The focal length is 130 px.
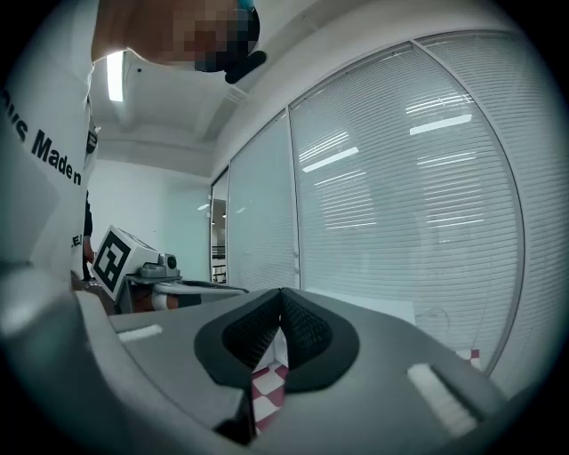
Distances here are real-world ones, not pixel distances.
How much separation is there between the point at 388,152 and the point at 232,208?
164.9 centimetres

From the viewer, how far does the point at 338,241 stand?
65.5cm

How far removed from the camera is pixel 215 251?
2519 mm

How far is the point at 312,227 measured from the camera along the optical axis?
770mm

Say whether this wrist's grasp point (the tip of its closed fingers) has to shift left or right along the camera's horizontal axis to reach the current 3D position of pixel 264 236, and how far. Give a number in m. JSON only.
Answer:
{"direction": "left", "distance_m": 0.159}

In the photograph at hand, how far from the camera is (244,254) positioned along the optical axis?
136.6 cm

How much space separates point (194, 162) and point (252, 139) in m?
1.891

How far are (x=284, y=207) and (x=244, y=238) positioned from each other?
66.5 cm

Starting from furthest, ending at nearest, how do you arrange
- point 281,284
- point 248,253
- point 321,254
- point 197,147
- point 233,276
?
point 197,147 > point 233,276 > point 248,253 > point 281,284 > point 321,254

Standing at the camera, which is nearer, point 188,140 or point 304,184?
point 304,184

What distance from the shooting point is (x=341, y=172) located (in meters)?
0.662

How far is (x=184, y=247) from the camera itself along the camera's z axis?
2164 mm

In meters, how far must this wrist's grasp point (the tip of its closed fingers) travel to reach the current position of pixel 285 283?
0.869

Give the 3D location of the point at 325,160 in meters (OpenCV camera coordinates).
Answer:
(0.246, -0.377, 0.733)

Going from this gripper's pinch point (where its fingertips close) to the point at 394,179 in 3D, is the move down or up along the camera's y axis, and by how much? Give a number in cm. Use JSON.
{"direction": "up", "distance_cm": 25.2}

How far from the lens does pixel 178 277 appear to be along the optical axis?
164 millimetres

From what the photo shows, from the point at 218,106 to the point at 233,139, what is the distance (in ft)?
2.668

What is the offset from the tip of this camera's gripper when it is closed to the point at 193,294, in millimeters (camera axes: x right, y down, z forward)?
(-87, 21, 8)

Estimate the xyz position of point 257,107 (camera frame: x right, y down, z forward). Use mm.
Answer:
(-356, -1549, 1429)

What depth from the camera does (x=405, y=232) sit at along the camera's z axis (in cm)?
44.1

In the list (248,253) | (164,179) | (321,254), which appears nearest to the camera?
(321,254)

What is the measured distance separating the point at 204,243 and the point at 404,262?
2.891m

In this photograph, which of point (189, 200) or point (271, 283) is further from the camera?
point (189, 200)

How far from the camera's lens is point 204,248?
7.893ft

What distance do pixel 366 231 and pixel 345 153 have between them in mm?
433

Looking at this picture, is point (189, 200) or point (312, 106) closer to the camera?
point (312, 106)

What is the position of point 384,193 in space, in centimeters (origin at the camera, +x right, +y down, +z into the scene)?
(44.9, -13.7, 51.2)
